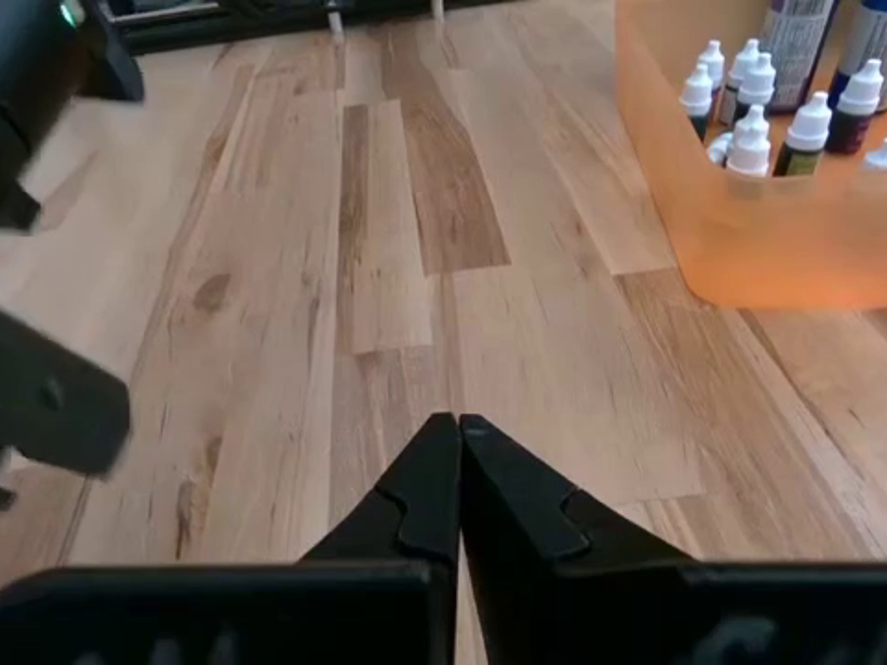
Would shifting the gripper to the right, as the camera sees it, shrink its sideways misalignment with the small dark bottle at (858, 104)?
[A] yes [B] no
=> A
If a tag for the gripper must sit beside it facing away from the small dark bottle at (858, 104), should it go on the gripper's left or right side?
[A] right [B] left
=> B
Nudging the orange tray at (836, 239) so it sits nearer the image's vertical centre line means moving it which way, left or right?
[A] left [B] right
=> A
